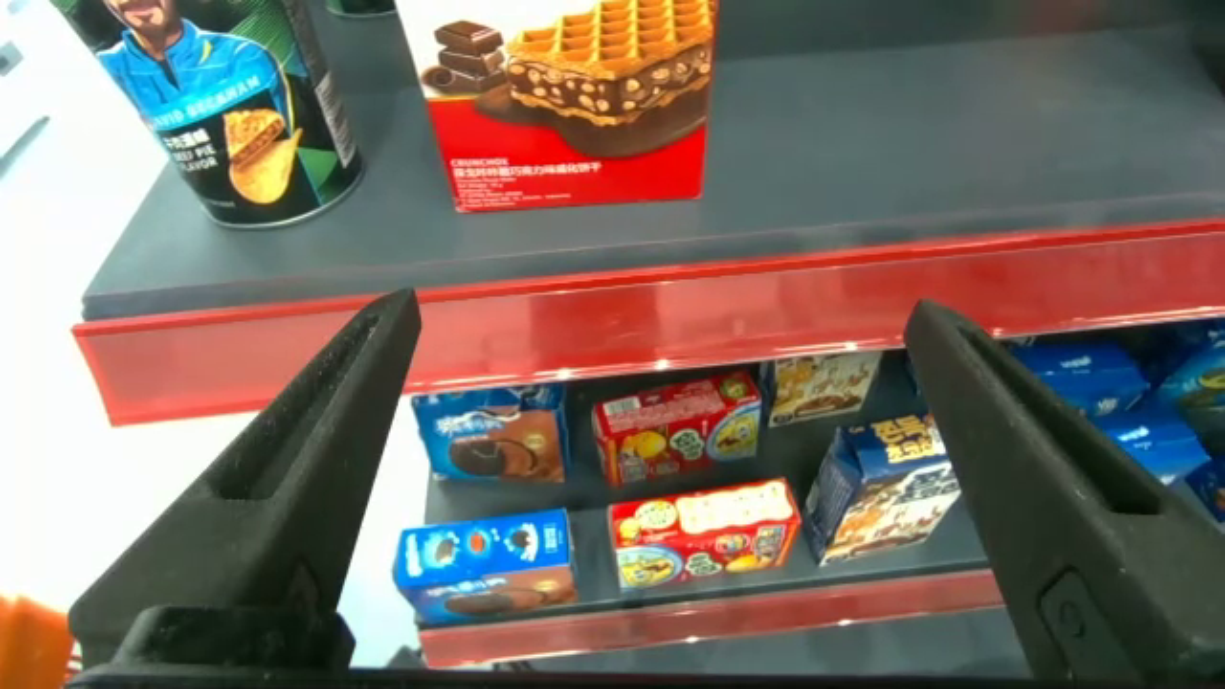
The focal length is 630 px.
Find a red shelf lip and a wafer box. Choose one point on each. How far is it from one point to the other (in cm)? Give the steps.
Red shelf lip: pixel (852, 603), depth ≈ 54.7 cm
Wafer box: pixel (563, 79), depth ≈ 20.0 cm
Difference in the image plane ≈ 38.1 cm
Depth difference = 54.7 - 20.0 = 34.7 cm
Distance = √(difference in the image plane² + depth difference²) = √(38.1² + 34.7²) = 51.5 cm
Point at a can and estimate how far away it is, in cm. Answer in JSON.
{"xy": [215, 64], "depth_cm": 19.4}
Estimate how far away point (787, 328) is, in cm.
23.6
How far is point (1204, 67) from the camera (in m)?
0.294
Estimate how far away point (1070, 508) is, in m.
0.080
